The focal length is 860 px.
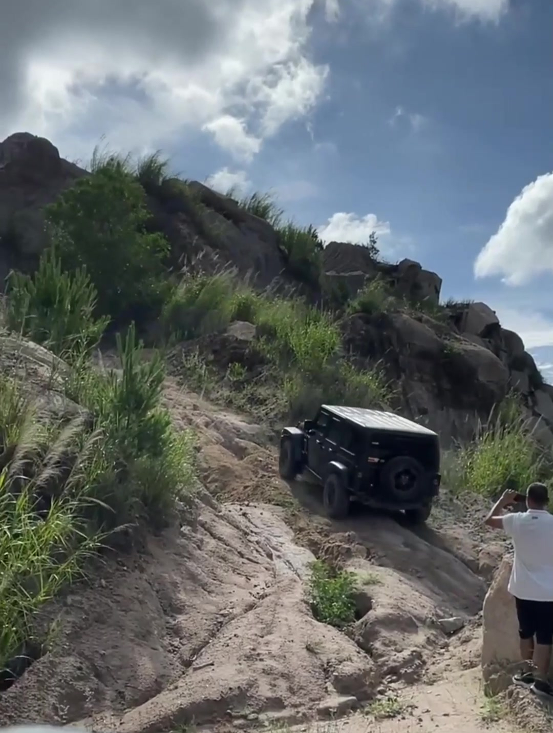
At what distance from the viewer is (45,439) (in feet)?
22.9

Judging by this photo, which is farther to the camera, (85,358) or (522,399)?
(522,399)

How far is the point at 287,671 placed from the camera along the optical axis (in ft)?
21.0

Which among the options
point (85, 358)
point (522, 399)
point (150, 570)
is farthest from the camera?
point (522, 399)

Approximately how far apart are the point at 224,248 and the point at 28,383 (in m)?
19.0

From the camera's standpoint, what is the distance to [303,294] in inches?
1073

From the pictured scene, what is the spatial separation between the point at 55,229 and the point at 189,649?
13067mm

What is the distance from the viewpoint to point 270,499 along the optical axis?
455 inches

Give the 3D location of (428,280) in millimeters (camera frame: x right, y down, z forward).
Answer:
(5995, -3395, 33812)

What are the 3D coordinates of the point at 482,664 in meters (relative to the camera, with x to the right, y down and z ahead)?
(1.63, 2.35, 6.80)

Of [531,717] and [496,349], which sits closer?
[531,717]

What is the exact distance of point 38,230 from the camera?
24281 mm

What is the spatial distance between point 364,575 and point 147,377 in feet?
9.72

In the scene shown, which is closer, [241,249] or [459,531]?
[459,531]

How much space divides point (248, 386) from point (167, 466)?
7.56 meters

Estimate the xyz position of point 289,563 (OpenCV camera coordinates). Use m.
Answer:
(0.14, 2.06, 8.99)

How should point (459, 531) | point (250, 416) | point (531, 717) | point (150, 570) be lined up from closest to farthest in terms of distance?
1. point (531, 717)
2. point (150, 570)
3. point (459, 531)
4. point (250, 416)

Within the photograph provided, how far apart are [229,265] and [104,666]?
20.0 metres

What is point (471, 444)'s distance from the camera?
53.8ft

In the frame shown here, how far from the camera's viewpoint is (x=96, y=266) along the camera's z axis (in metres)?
17.5

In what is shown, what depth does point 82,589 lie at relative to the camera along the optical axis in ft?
21.0

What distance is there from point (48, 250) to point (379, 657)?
36.0ft

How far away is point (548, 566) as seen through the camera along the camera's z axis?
253 inches
